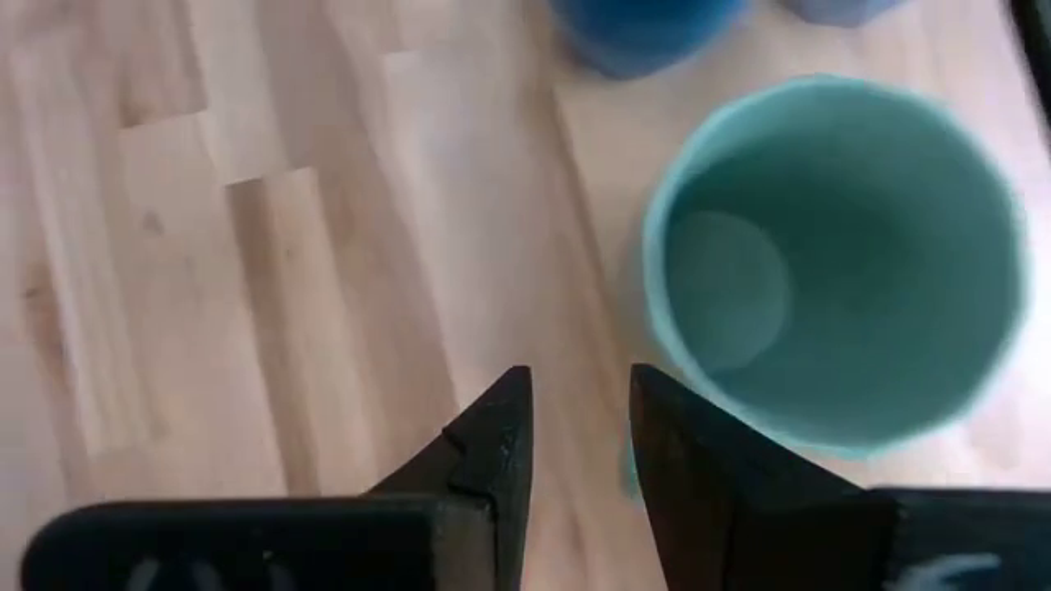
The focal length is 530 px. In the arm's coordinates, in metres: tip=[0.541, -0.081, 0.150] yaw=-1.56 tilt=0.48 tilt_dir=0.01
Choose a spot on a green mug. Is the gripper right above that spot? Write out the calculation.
Green mug: pixel (833, 261)
Spot straight below the gripper: (559, 372)
Error right in the picture ≈ 0.100 m
Error up in the picture ≈ 0.042 m
Picture right, in the arm's axes = (cos(yaw), sin(yaw)) = (cos(-1.56), sin(-1.56)) = (0.011, -1.000)
Picture up, in the arm's axes = (-sin(yaw), cos(yaw)) = (1.000, 0.011)
Move = error right · picture right + error up · picture up = 0.100 · (0.011, -1.000) + 0.042 · (1.000, 0.011) = (0.043, -0.100) m
Goal = tip + move = (0.541, -0.081) + (0.043, -0.100) = (0.584, -0.181) m
Distance to move = √(0.043² + (-0.100)²) = 0.109 m
Lined up (within 0.02 m)? 0.109 ≥ 0.02, so no
